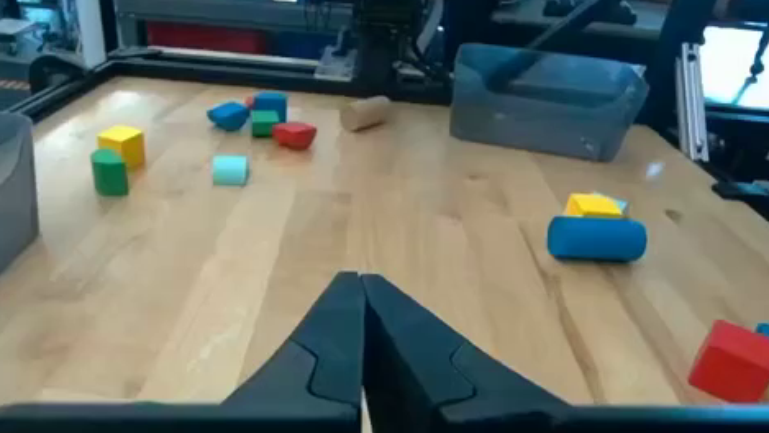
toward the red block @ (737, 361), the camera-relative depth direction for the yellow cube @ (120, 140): closer
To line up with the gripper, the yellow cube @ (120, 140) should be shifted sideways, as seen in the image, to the right.
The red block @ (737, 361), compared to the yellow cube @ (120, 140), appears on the right side in the image.
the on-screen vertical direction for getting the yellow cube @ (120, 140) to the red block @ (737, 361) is down
